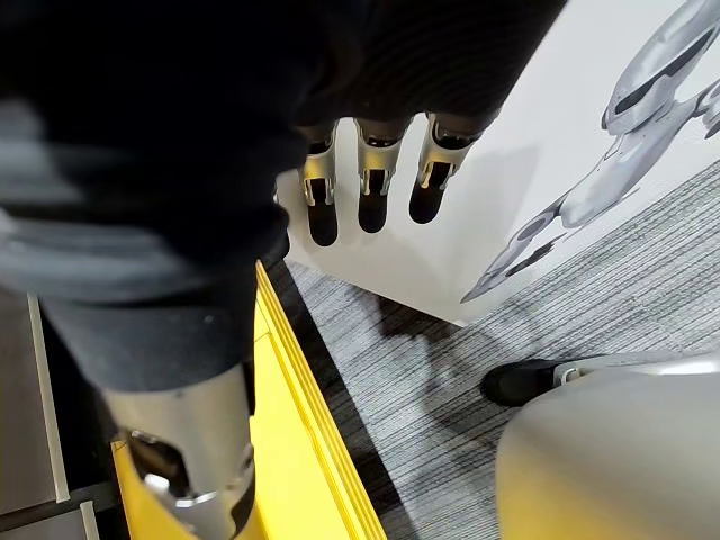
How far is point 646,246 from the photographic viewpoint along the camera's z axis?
467 mm

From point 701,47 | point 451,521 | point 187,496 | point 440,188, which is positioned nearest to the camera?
point 187,496

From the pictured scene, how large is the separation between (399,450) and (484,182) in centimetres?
51.7

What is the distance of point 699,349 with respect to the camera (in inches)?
16.94

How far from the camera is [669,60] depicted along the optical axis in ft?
0.629

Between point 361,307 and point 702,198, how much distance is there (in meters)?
0.521

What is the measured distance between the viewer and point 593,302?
48.8cm

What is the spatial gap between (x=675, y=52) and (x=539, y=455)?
0.237 meters

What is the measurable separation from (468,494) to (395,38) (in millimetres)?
632

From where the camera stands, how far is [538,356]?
1.678 ft

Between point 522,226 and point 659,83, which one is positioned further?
point 522,226

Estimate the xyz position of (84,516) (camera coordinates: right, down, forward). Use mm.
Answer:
(-625, 552, 795)

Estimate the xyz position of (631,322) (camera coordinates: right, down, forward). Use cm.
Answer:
(39.2, 5.2, 46.6)

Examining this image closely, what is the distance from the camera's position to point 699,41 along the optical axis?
0.620 ft

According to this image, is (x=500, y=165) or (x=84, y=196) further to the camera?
(x=500, y=165)

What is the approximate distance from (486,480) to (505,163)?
0.504 meters

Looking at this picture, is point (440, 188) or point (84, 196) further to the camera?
point (440, 188)

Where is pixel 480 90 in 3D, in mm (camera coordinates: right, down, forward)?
(26, -38, 66)

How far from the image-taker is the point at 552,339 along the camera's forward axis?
1.660 ft

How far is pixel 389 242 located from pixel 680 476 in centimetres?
16.9

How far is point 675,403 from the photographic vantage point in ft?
0.370

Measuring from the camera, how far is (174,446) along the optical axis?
2.58 inches

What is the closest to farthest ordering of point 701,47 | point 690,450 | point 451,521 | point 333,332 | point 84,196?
point 84,196
point 690,450
point 701,47
point 451,521
point 333,332
